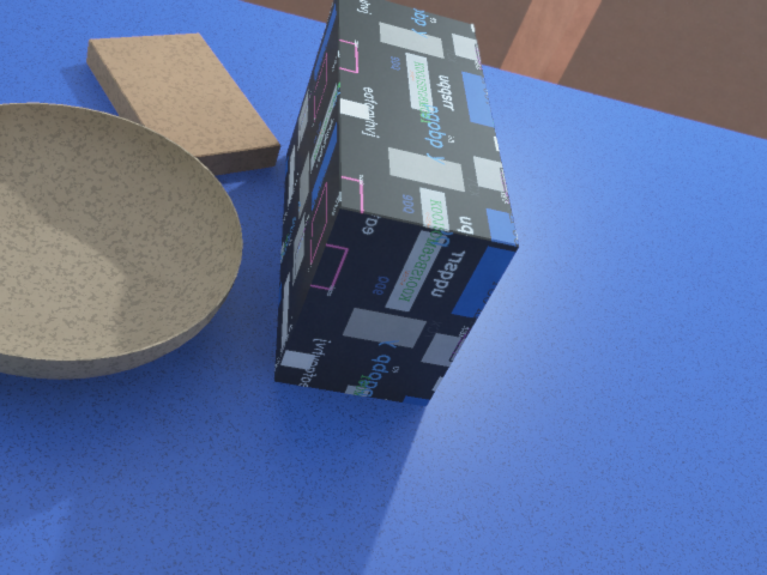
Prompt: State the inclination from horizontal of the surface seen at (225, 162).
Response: 90°.

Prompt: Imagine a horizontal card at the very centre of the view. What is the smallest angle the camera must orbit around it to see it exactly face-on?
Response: 47°.

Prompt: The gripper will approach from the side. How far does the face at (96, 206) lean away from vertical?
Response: 66°.

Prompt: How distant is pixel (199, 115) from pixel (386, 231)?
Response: 9.9 in.

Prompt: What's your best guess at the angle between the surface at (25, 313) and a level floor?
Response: 0°.

